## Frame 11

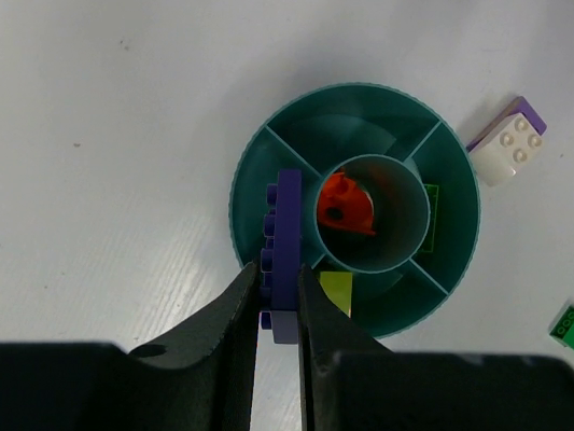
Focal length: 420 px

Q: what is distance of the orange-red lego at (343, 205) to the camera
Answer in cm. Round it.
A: Estimated at 29 centimetres.
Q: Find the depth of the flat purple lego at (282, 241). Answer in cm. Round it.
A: Roughly 15 centimetres from the viewpoint.
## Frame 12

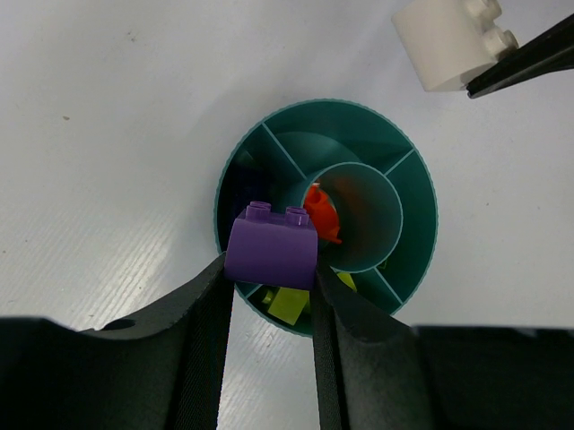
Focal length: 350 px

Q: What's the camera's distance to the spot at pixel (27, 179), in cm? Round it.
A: The camera is 26 centimetres from the spot at pixel (27, 179).
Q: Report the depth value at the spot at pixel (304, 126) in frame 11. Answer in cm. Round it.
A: Around 31 centimetres.
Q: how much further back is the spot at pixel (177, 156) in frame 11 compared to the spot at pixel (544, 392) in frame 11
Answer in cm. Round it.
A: It's 29 centimetres farther away.
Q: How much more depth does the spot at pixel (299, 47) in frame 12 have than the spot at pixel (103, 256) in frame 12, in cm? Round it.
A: Something like 4 centimetres.
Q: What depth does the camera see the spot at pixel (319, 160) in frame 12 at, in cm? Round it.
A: Roughly 29 centimetres.
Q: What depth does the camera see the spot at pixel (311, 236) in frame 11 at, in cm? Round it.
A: The depth is 23 centimetres.
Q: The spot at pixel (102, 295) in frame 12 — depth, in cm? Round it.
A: I'd say 27 centimetres.
